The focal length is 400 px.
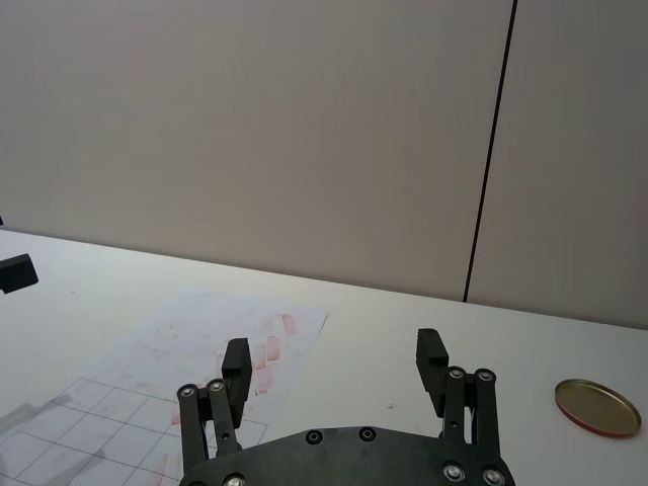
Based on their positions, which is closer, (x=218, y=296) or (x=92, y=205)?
(x=218, y=296)

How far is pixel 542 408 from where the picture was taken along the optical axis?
0.363 metres

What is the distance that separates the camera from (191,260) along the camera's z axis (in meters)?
0.628

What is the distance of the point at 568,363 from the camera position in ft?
1.371

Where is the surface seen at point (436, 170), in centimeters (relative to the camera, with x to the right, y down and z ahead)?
(13.7, -8.7, 47.5)

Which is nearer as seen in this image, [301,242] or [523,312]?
[523,312]

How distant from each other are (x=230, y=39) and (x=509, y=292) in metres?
0.471

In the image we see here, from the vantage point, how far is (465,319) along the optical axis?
0.489 metres

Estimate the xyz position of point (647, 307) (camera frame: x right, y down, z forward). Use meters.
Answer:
(0.383, 0.075, 0.465)

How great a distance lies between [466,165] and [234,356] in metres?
0.393

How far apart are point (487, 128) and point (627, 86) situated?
13.0 cm

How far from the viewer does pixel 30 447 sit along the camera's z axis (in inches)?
12.57

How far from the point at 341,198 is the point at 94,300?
1.144 feet

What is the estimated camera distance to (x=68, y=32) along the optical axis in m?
0.543

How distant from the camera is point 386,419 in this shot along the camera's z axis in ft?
1.156

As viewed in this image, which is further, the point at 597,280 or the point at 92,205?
the point at 92,205

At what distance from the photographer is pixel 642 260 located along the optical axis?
44.7 centimetres

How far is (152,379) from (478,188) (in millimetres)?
412

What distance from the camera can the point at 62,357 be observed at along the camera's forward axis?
1.364 ft

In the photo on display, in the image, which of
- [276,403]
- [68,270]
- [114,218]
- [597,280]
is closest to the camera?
[276,403]

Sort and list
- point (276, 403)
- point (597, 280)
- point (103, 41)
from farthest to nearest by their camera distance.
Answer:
point (103, 41) > point (597, 280) > point (276, 403)

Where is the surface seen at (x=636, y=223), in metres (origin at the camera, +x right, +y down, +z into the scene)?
(0.345, -0.022, 0.434)

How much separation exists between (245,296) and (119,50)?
372 mm
